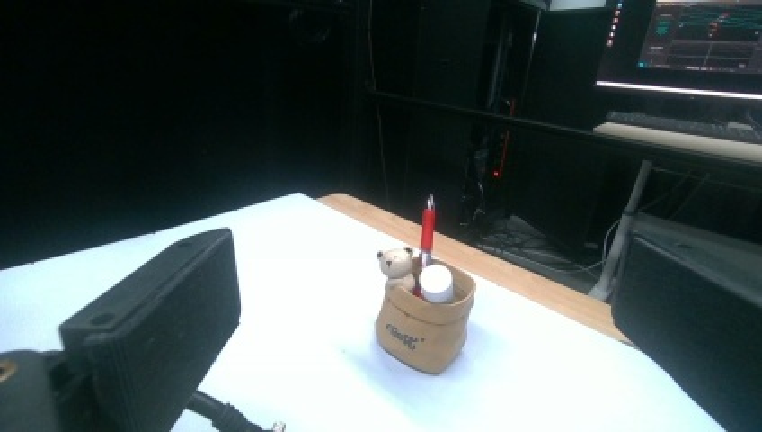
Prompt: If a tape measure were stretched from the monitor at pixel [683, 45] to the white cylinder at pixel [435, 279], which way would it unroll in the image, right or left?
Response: left

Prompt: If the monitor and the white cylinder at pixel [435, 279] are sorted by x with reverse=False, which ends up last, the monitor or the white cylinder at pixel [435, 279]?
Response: the monitor

